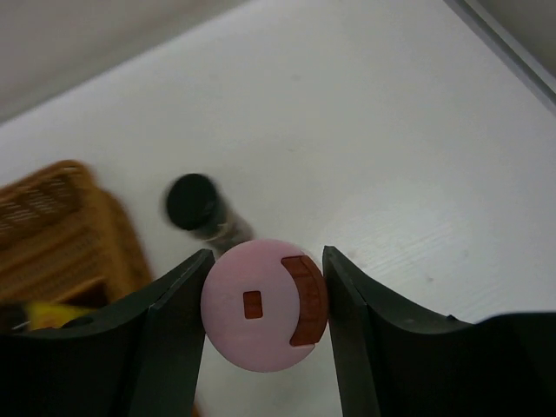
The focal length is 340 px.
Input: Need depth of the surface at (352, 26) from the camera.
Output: 15.5 inches
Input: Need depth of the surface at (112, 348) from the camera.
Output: 2.4 inches
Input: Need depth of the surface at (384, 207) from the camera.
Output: 12.3 inches
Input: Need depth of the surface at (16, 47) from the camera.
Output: 15.2 inches
